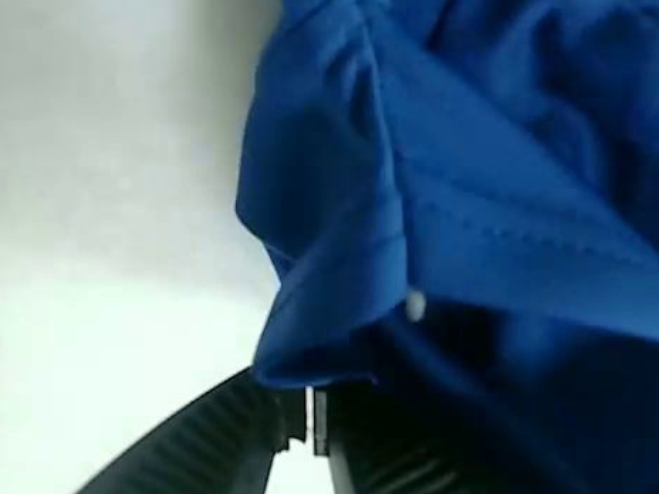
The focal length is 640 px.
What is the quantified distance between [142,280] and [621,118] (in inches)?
3.90

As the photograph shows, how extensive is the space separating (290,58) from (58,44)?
0.04 meters

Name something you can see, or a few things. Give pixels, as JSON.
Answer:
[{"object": "blue shirt", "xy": [497, 223]}]

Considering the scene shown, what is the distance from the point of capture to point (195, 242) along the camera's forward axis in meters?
0.14

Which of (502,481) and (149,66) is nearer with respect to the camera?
(502,481)

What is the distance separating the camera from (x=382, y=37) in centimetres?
10.9

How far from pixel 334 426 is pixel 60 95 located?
81 mm

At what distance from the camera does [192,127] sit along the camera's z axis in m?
0.13

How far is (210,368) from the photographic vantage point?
14.7 cm

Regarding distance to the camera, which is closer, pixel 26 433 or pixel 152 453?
pixel 152 453

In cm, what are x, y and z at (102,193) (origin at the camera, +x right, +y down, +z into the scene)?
(-4.6, -1.1, 13.2)

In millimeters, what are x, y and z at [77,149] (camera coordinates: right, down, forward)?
(-50, -19, 129)

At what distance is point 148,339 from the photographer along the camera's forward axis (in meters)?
0.14

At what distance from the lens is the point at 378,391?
11.9 centimetres

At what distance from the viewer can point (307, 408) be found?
4.83 inches

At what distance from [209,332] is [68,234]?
0.04 meters

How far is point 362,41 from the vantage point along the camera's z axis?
10.9cm

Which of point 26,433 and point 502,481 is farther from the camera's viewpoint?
point 26,433
